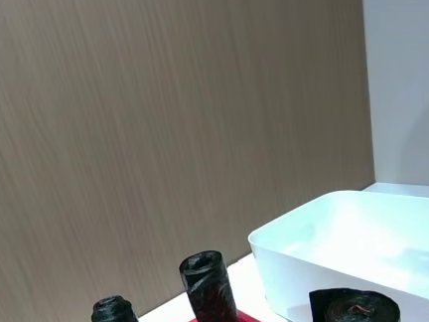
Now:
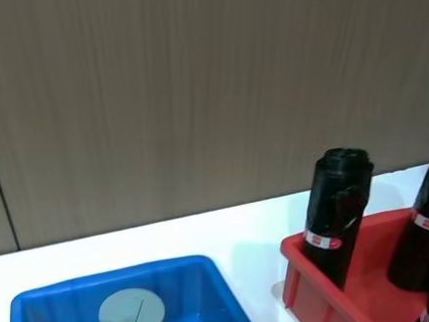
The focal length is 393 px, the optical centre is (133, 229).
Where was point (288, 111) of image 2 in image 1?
[114, 252]
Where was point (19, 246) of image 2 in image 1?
out of view
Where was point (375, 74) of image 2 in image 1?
[173, 204]
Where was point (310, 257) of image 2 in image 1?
out of view
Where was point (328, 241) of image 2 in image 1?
out of view
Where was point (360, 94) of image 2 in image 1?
[169, 221]
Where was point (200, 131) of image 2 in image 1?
[42, 292]
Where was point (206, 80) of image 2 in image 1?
[31, 253]
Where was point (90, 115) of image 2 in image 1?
out of view
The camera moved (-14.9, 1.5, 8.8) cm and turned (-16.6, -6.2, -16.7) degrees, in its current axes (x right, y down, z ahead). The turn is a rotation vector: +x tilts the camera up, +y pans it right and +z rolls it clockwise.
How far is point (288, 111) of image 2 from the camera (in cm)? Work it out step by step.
Match in image 1: (114, 252)
Lens distortion: small
Without the rotation = (114, 252) rotated by (16.6, 6.2, 16.7) degrees = (167, 138)
Disparity in x = 167 - 288 = -121 px
Pixels from centre = 167 - 133 = 34 px
Depth = (focal length × move right - pixels from centre × move ahead) / disparity = (393 × (-14.9) - 34 × 8.8) / (-121) = (-5855.7 - 299.2) / (-121) = -6154.9 / (-121) = 50.9 cm
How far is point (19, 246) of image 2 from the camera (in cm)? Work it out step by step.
Match in image 1: out of view, so can't triangulate
Depth by eye ≈ 50.5 cm
